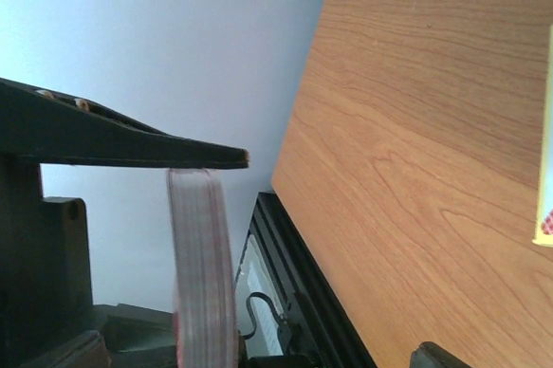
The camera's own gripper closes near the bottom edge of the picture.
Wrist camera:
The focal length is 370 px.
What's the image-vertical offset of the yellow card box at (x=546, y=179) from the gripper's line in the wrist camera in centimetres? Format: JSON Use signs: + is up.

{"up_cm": 2.5}

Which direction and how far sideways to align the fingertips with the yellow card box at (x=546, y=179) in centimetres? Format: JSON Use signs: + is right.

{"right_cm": 11.5}

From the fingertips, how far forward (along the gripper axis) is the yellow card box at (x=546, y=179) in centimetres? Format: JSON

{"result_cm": 7.3}

